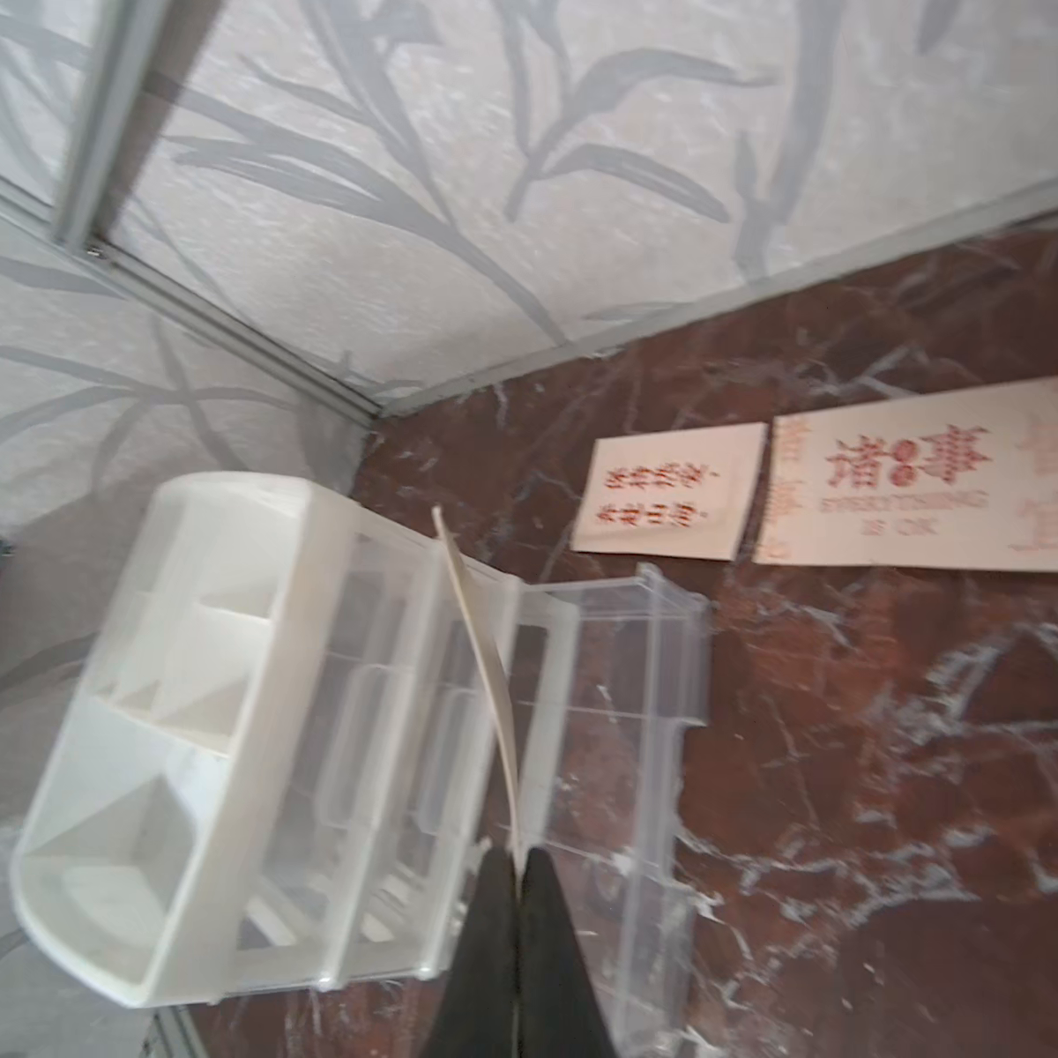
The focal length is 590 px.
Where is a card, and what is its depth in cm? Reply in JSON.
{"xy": [945, 479], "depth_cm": 30.9}
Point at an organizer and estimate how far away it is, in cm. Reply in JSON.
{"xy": [257, 821], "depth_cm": 28.3}
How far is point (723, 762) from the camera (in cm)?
34.5
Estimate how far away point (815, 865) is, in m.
0.29
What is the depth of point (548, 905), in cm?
7.9
